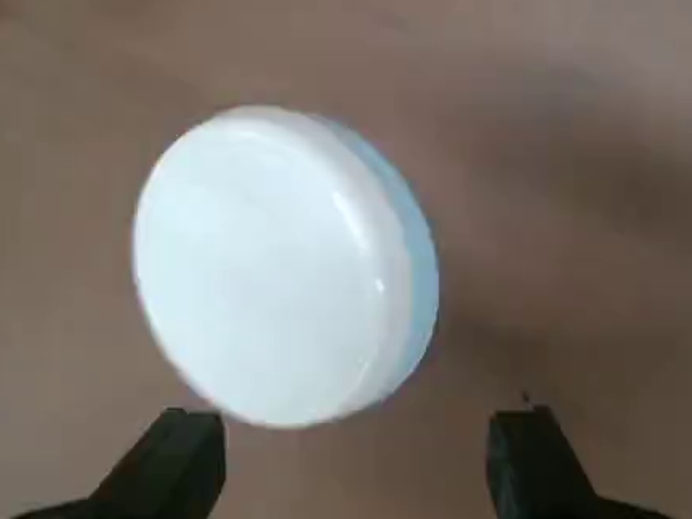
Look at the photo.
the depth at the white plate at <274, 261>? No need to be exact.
33 cm, roughly.
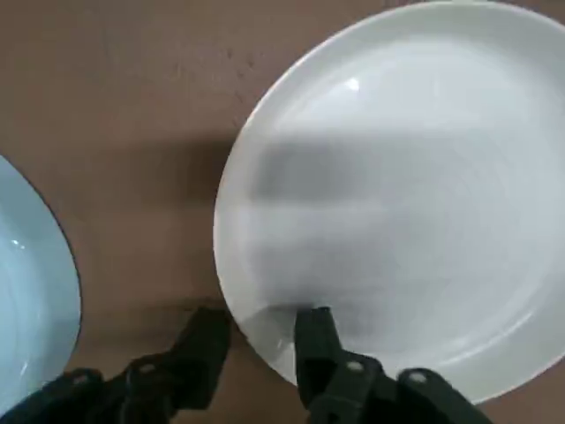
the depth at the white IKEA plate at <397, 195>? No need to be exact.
16 cm, roughly.
